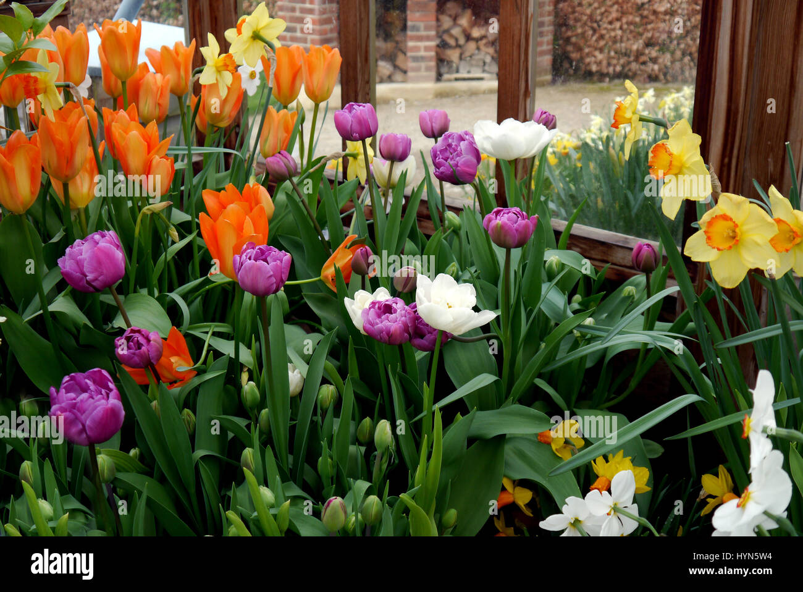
The true length of the white daffodil at (x=760, y=419), not its pixel size, is 0.070 m.
The straight-line distance between the white daffodil at (x=760, y=419) and the yellow daffodil at (x=679, y=168) is 0.320 m.
The purple tulip at (x=88, y=406) measures 0.061 m across.
Of the yellow daffodil at (x=679, y=168) and the white daffodil at (x=760, y=419), the one farther from the camera is the yellow daffodil.
The distance separating the purple tulip at (x=88, y=406) and the tulip stem at (x=372, y=198) is roughly 0.488 m.
Lengthwise, the yellow daffodil at (x=679, y=168) comes in at around 0.087 m.
The depth of the purple tulip at (x=88, y=406) is 0.942 m.
